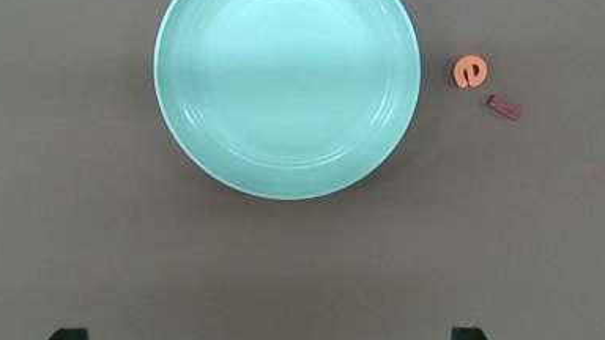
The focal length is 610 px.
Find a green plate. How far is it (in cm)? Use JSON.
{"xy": [290, 63], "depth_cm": 47.3}
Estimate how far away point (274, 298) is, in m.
0.53
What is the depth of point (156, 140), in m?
0.49
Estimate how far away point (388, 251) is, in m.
0.52
